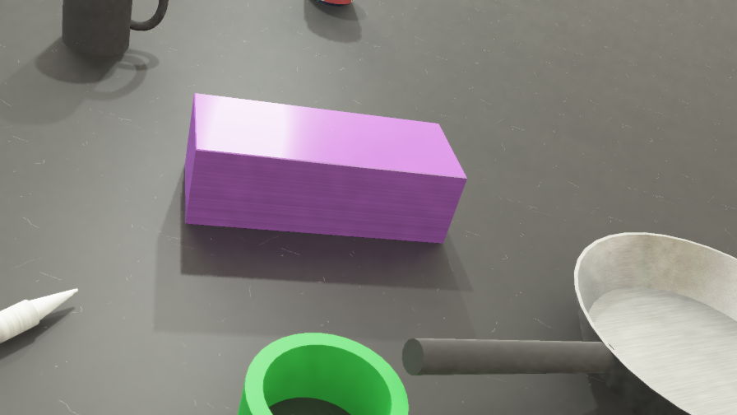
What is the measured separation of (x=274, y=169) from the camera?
60.9 cm

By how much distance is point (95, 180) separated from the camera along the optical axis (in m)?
0.64

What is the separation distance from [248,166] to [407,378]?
20.1 cm

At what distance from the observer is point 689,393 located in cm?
59.7

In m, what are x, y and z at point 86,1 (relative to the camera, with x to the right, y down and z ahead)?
(-0.284, -0.208, 0.787)

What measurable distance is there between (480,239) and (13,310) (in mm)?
395

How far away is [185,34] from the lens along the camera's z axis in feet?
3.00

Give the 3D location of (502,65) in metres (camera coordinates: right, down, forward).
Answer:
(0.186, -0.197, 1.083)

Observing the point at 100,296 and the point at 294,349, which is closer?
the point at 294,349

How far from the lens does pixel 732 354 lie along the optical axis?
652 mm

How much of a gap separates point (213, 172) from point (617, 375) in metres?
0.34

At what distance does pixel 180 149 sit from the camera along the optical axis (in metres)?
0.71

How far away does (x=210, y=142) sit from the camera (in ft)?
1.96

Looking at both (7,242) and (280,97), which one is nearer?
(7,242)

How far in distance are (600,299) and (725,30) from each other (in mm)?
1089

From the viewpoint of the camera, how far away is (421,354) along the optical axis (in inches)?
18.12

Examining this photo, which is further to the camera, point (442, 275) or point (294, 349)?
point (442, 275)

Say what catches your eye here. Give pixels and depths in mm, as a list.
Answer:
- box (318, 171): 619 mm
